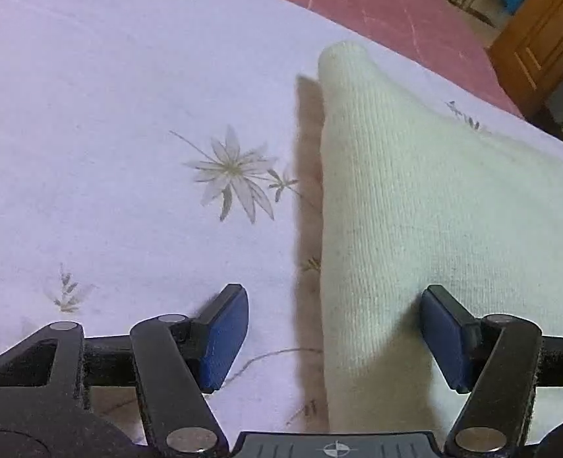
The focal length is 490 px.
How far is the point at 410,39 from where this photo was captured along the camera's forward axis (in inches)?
48.89

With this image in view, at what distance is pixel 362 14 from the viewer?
4.026 feet

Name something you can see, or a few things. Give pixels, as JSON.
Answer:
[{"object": "cream knit garment", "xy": [442, 212]}]

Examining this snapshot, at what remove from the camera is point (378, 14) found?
4.181ft

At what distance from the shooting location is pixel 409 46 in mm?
1207
